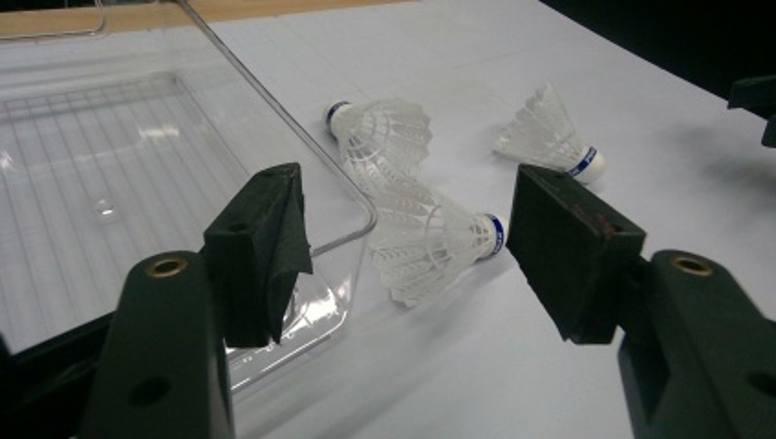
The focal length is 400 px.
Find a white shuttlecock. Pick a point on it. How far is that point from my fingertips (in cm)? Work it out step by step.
Where the fingertips would meet: pixel (406, 202), depth ≈ 10.8 cm
White shuttlecock: pixel (540, 141), depth ≈ 28.3 cm
Forward = object depth - fingertip depth = 28.3 - 10.8 = 17.5 cm
Right of the fingertips ≈ 10.4 cm
Down from the fingertips ≈ -5.1 cm
Distance = √(forward² + right² + down²) = √(17.5² + 10.4² + (-5.1)²) = 21.0 cm
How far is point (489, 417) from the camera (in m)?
0.176
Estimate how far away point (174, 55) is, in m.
0.292
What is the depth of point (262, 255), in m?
0.080
